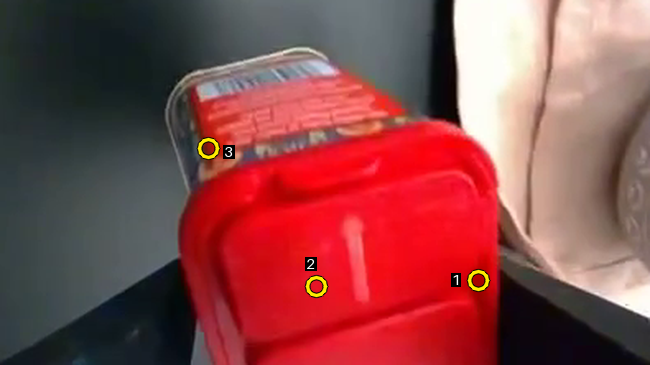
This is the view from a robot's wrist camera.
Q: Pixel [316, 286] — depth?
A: 7.8 cm.
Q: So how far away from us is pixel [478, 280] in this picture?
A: 8.6 cm.
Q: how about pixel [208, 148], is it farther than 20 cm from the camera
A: No.
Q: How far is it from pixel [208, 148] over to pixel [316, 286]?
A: 2.9 cm.
